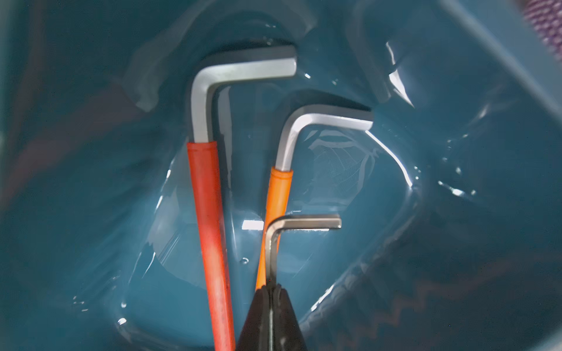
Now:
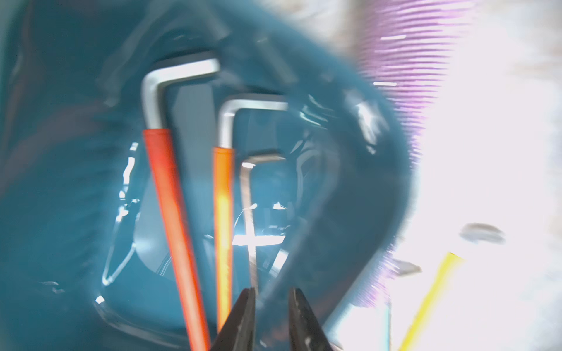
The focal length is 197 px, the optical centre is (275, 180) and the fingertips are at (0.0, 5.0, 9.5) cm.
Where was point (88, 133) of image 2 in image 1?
[116, 142]
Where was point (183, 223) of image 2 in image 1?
[223, 252]
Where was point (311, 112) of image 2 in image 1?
[400, 136]
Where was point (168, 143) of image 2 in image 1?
[214, 160]
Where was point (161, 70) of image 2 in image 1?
[219, 66]
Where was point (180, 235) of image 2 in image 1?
[219, 269]
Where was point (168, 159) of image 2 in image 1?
[213, 181]
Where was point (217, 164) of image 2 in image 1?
[273, 191]
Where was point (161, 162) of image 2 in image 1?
[205, 184]
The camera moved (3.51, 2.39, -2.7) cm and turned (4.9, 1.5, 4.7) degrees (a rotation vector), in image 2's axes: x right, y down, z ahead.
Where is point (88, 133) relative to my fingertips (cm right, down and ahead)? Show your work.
Same point in image 1: (116, 142)
Lens distortion: small
Without the rotation = (116, 142) rotated by (-4.9, -1.5, -4.7) degrees = (107, 172)
Disparity in y = 172 - 133 = 39 px
Pixels from centre = 172 - 180 = -8 px
Depth = (focal length · move down - pixels from centre · move ahead) / disparity = (197 · 2.39 - (-8) · (-2.7)) / 39 = (470.83 - 21.6) / 39 = 449.23 / 39 = 11.5 cm
Right of the camera = (x - centre x) · depth / focal length = (88 - 275) · 11.5 / 197 = -10.9 cm
Down from the camera = (y - centre y) · depth / focal length = (133 - 180) · 11.5 / 197 = -2.7 cm
Offset = (right, down, depth) - fingertips = (-10.9, -2.7, 11.5) - (0.0, 5.0, 9.5) = (-10.9, -7.7, 2.0) cm
Between the fingers? no
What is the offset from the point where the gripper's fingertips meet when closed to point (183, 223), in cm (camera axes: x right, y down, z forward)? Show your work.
Same point in image 1: (223, 252)
Lens distortion: small
Without the rotation = (223, 252) rotated by (-4.9, -1.5, -4.7) degrees = (222, 277)
Disparity in y = 277 - 223 = 54 px
Pixels from centre = 277 - 180 = 97 px
Depth = (focal length · move down - pixels from centre · move ahead) / disparity = (197 · 2.39 - 97 · (-2.7)) / 54 = (470.83 - (-261.9)) / 54 = 732.73 / 54 = 13.6 cm
Right of the camera ≈ -6.3 cm
Down from the camera ≈ 2.8 cm
Offset = (right, down, depth) - fingertips = (-6.3, 2.8, 13.6) - (0.0, 5.0, 9.5) = (-6.3, -2.2, 4.1) cm
Between the fingers? no
